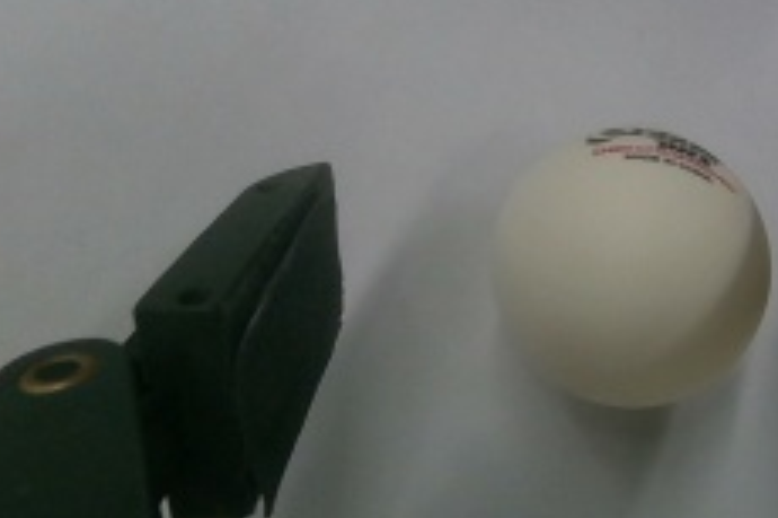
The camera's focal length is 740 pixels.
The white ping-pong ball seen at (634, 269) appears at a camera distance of 9.6 cm.
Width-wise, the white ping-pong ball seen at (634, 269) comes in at 3.8 cm.
